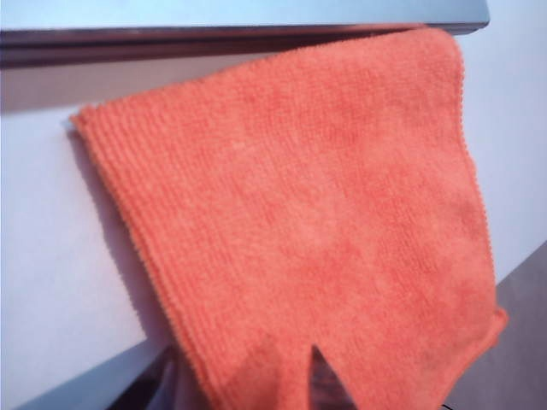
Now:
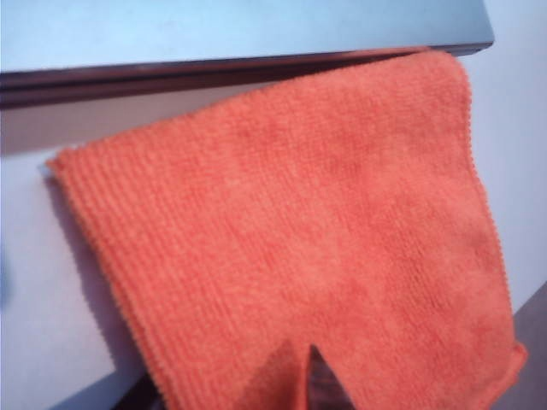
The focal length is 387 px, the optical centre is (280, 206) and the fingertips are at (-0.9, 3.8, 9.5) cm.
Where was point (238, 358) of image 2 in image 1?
[240, 300]
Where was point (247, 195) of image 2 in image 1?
[251, 157]
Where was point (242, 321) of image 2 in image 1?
[243, 269]
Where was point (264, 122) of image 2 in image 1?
[268, 89]
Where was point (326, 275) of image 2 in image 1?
[321, 235]
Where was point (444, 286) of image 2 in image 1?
[431, 250]
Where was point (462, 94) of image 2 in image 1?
[456, 70]
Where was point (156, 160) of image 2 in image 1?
[170, 120]
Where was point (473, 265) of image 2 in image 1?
[460, 232]
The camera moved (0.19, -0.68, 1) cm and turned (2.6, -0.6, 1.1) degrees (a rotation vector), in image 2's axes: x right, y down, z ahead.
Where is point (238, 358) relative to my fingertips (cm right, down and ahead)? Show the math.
In image 1: (240, 300)
Lens distortion: small
Without the rotation = (240, 300) rotated by (-2.6, 0.6, -1.1) degrees = (246, 319)
Disparity in y = 319 − 358 = -39 px
Pixels from centre = 319 − 206 = 113 px
Depth = (focal length × move down − pixels from centre × move ahead) ÷ disparity = (387 × (-0.68) − 113 × 1) ÷ (-39) = (-263.16 − 113) ÷ (-39) = -376.16 ÷ (-39) = 9.6 cm
Right of the camera = (x − centre x) × depth ÷ focal length = (238 − 280) × 9.6 ÷ 387 = -1.0 cm
Down from the camera = (y − centre y) × depth ÷ focal length = (358 − 206) × 9.6 ÷ 387 = 3.8 cm
From the fingertips = (right, down, depth) − fingertips = (-1.0, 3.8, 9.6) − (-0.9, 3.8, 9.5) = (-0.1, 0.0, 0.1) cm
Would the fingertips close on that exact spot? yes
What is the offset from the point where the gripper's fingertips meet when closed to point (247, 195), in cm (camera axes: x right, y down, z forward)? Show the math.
In image 1: (251, 157)
Lens distortion: small
Without the rotation = (251, 157) rotated by (-2.6, 0.6, -1.1) degrees = (254, 175)
Disparity in y = 175 − 195 = -20 px
Pixels from centre = 175 − 206 = -31 px
Depth = (focal length × move down − pixels from centre × move ahead) ÷ disparity = (387 × (-0.68) − (-31) × 1) ÷ (-20) = (-263.16 − (-31)) ÷ (-20) = -232.16 ÷ (-20) = 11.6 cm
Right of the camera = (x − centre x) × depth ÷ focal length = (247 − 280) × 11.6 ÷ 387 = -1.0 cm
Down from the camera = (y − centre y) × depth ÷ focal length = (195 − 206) × 11.6 ÷ 387 = -0.3 cm
From the fingertips = (right, down, depth) − fingertips = (-1.0, -0.3, 11.6) − (-0.9, 3.8, 9.5) = (-0.1, -4.1, 2.1) cm
Would the fingertips close on that exact spot? no
